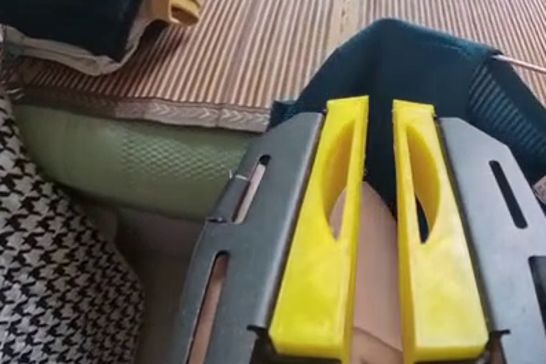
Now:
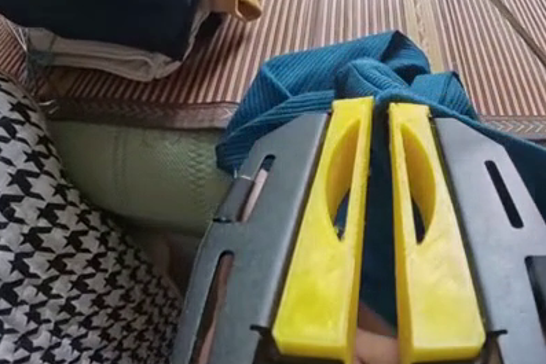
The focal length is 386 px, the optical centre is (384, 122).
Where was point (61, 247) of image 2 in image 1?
[16, 209]
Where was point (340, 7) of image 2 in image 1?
[271, 15]
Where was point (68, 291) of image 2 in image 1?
[20, 245]
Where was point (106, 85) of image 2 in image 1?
[64, 76]
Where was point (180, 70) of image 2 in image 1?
[124, 68]
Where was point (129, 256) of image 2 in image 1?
[76, 221]
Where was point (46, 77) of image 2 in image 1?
[16, 67]
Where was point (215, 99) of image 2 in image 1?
[149, 94]
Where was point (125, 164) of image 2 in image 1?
[73, 145]
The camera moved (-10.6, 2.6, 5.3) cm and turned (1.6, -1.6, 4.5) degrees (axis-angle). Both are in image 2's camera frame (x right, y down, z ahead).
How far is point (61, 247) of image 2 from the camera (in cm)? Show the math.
In image 1: (16, 209)
Lens distortion: too large to triangulate
Depth by eye ~ 26.9 cm
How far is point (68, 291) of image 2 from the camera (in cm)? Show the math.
In image 1: (20, 245)
Lens distortion: too large to triangulate
Depth by eye ~ 27.5 cm
